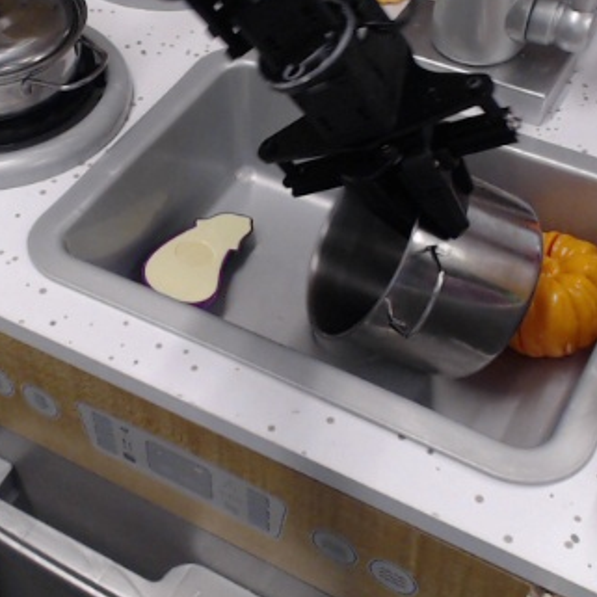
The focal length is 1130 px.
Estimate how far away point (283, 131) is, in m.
0.450
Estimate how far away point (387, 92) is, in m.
0.421
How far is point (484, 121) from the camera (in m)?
0.415
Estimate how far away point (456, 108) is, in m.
0.406
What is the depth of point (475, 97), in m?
0.403
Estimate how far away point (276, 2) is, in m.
0.376
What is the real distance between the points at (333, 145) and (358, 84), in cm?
3.5
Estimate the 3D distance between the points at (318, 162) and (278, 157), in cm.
1.9
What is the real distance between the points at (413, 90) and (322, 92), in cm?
4.0
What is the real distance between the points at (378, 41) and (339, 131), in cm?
3.6
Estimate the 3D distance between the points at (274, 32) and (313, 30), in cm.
1.4
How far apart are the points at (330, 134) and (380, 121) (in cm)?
2.1
